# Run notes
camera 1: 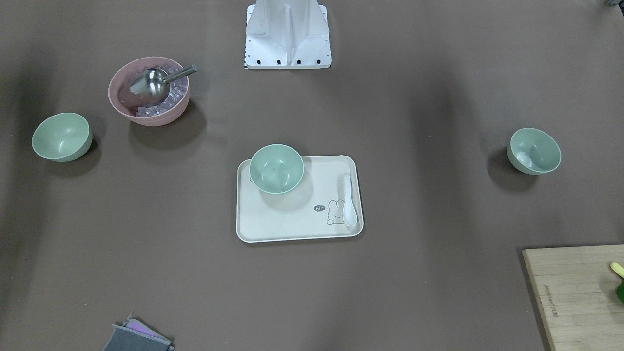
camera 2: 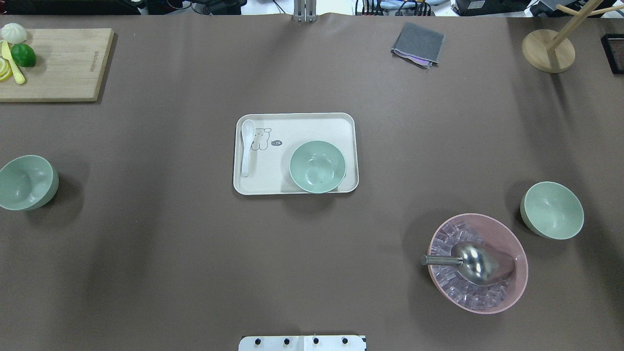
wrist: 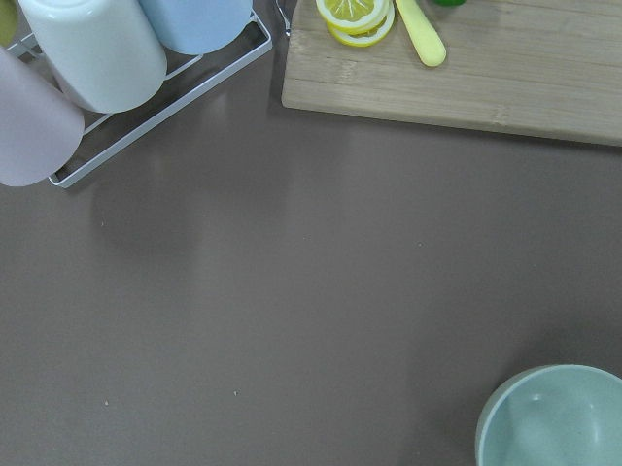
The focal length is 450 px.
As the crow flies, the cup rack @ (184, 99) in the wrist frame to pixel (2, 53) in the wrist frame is 150 millimeters.
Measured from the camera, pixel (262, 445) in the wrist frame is 376 millimeters away.
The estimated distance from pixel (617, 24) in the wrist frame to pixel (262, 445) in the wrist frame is 467 millimeters.
